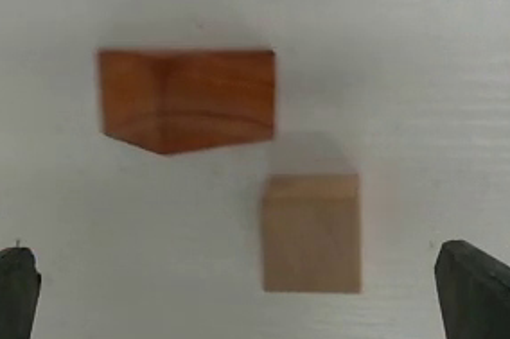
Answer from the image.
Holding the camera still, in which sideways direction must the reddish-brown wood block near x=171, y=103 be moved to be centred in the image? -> right
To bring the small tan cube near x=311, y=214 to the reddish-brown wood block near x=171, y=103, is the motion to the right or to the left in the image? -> left
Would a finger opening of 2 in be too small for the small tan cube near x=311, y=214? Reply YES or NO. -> NO
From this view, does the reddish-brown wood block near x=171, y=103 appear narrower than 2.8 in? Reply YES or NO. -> YES
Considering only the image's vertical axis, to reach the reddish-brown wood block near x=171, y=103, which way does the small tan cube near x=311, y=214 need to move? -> up
